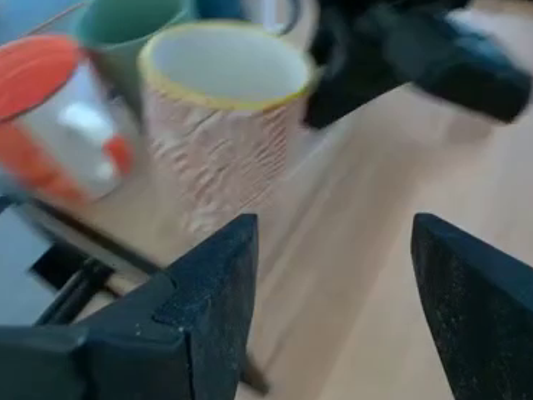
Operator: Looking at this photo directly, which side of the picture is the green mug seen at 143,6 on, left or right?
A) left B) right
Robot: A)
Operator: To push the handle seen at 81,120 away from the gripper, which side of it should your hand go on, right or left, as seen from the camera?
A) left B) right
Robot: B)
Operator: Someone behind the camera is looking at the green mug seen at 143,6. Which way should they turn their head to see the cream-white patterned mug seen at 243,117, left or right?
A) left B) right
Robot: B)
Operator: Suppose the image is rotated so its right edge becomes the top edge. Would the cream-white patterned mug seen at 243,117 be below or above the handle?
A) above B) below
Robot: A)
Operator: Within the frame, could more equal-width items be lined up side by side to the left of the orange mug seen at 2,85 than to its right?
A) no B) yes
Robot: A)
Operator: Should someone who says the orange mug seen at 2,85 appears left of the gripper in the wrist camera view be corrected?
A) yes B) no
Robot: B)
